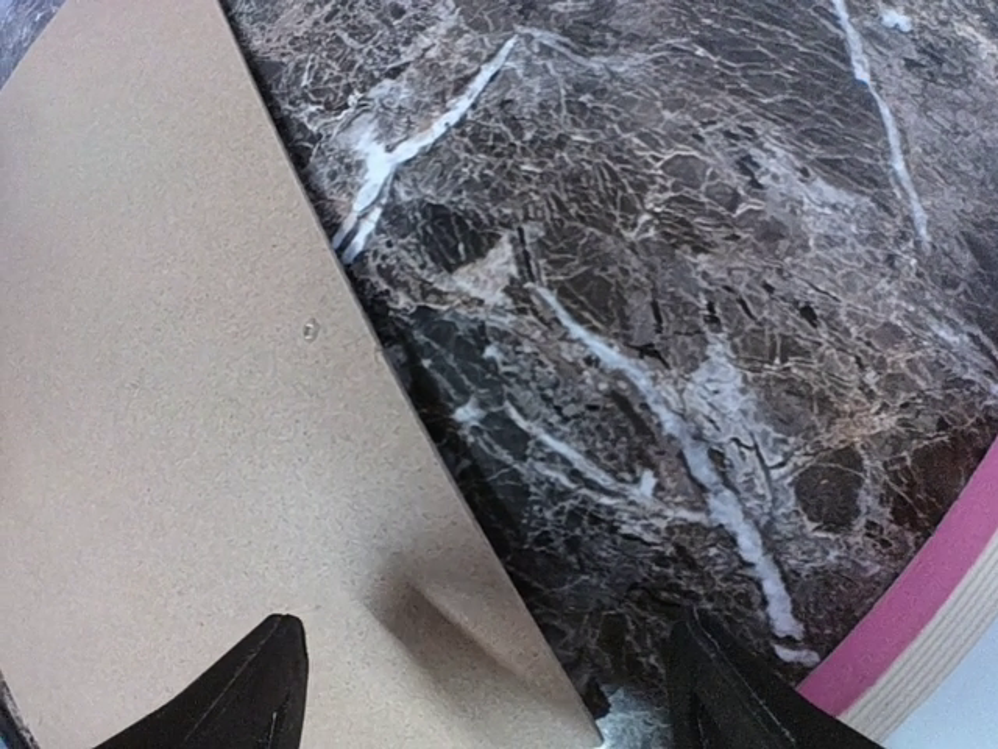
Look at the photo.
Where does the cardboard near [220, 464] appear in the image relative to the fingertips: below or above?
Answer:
above
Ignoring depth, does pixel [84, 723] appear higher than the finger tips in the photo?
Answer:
no
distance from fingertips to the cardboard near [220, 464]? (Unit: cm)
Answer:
about 8.3 cm
